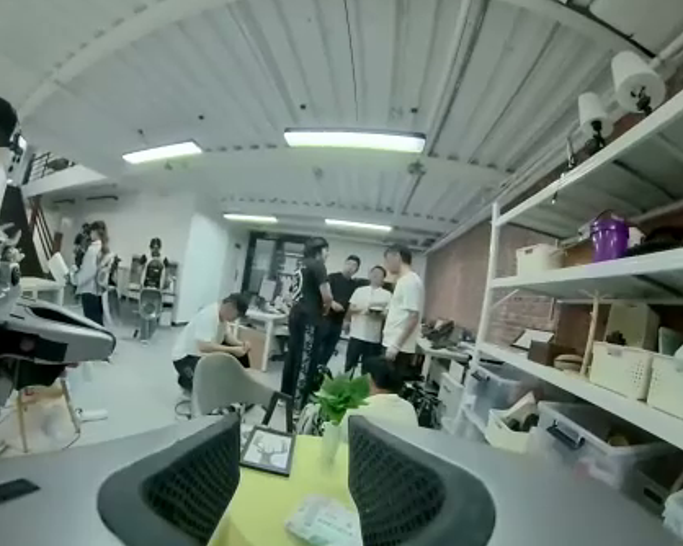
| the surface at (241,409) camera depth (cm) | 171 |
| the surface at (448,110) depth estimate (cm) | 203 |
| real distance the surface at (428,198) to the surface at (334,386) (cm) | 401 |
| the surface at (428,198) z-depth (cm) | 404 |
